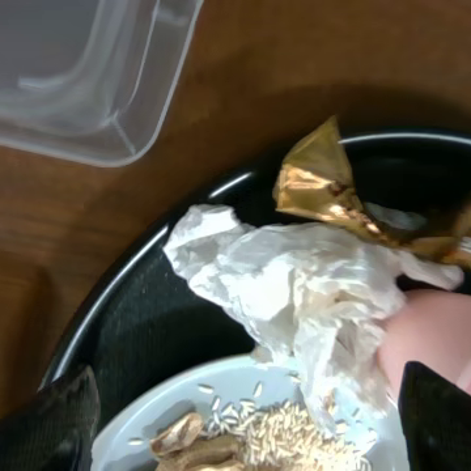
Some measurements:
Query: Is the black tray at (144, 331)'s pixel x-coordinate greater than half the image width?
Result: no
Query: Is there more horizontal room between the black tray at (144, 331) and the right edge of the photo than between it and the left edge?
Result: yes
